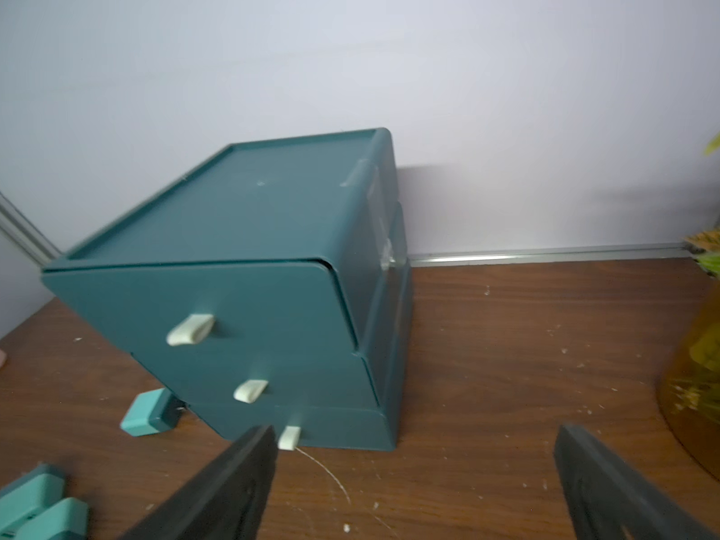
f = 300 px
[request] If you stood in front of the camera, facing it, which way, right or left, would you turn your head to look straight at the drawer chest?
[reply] right
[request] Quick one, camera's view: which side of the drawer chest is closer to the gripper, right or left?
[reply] right
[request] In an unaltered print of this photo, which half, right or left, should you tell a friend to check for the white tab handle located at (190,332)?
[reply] left
